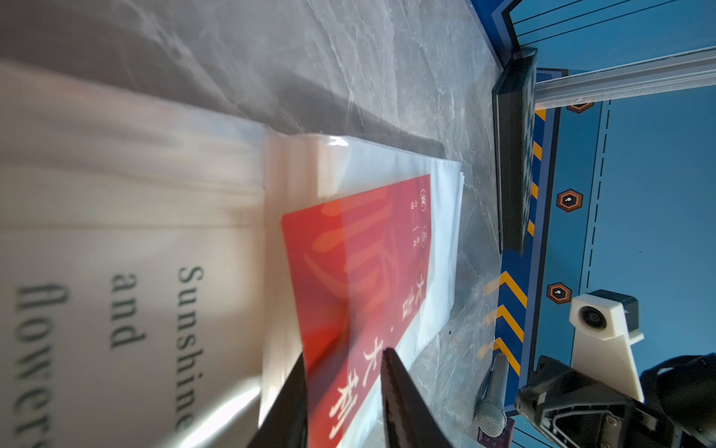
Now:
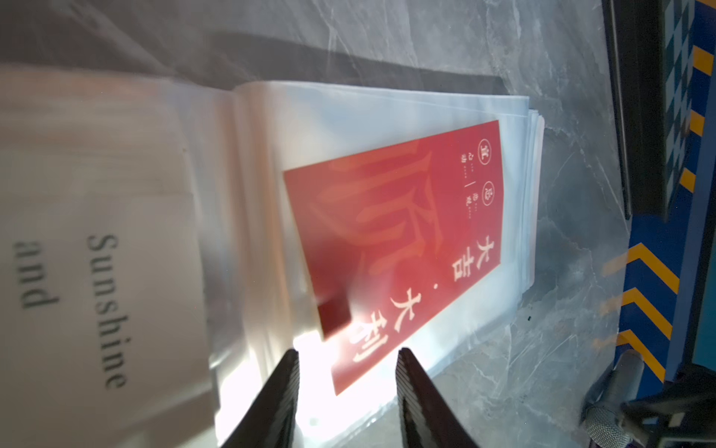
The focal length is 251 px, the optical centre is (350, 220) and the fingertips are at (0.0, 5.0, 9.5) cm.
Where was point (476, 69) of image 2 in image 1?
[431, 137]
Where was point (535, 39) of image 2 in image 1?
[461, 120]
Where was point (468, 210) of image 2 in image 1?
[414, 252]
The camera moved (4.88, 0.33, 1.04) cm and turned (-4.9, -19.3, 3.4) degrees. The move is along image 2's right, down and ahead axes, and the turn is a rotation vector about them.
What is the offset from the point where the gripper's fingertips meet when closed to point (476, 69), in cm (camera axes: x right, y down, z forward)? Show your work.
Same point in image 1: (431, 137)
Lens distortion: small
With the camera's turn undone = (431, 137) rotated by (4.9, 19.3, -3.4) degrees = (539, 84)
Parallax in x = 539 − 476 = 63 px
Pixels from centre = 539 − 350 = 189 px
Depth = (focal length × move right − pixels from centre × move ahead) ÷ parallax = (251 × 4.88 − 189 × 1.04) ÷ 63 = (1224.88 − 196.56) ÷ 63 = 1028.32 ÷ 63 = 16.3 cm
Right of the camera ≈ 8.3 cm
Down from the camera ≈ -9.2 cm
From the fingertips = (right, down, depth) − fingertips = (8.3, -9.2, 16.3) − (0.0, 5.0, 9.5) = (8.3, -14.2, 6.8) cm
If I closed now, would that point be between the fingertips? no
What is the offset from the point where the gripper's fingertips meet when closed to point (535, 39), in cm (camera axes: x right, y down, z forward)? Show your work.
Same point in image 1: (461, 120)
Lens distortion: small
With the camera's turn undone = (461, 120) rotated by (4.9, 19.3, -3.4) degrees = (585, 53)
Parallax in x = 585 − 535 = 50 px
Pixels from centre = 585 − 350 = 235 px
Depth = (focal length × move right − pixels from centre × move ahead) ÷ parallax = (251 × 4.88 − 235 × 1.04) ÷ 50 = (1224.88 − 244.4) ÷ 50 = 980.48 ÷ 50 = 19.6 cm
Right of the camera ≈ 14.6 cm
Down from the camera ≈ -13.3 cm
From the fingertips = (right, down, depth) − fingertips = (14.6, -13.3, 19.6) − (0.0, 5.0, 9.5) = (14.6, -18.3, 10.1) cm
If I closed now, would that point be between the fingertips? no
